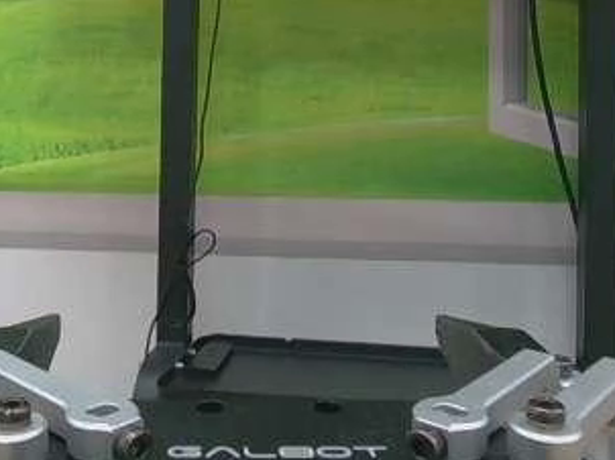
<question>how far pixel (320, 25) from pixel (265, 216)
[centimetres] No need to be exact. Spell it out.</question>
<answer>twenty-eight centimetres</answer>
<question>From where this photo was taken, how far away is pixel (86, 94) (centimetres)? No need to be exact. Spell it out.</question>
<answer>one hundred thirteen centimetres</answer>
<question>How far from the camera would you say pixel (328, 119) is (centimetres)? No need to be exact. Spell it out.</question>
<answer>one hundred twelve centimetres</answer>
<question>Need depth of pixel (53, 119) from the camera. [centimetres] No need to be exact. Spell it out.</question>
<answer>one hundred thirteen centimetres</answer>
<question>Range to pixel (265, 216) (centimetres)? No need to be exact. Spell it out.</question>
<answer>one hundred fourteen centimetres</answer>
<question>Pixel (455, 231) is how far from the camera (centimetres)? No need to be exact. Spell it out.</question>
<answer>one hundred thirteen centimetres</answer>
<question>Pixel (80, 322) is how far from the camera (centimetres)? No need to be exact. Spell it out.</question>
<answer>one hundred sixteen centimetres</answer>
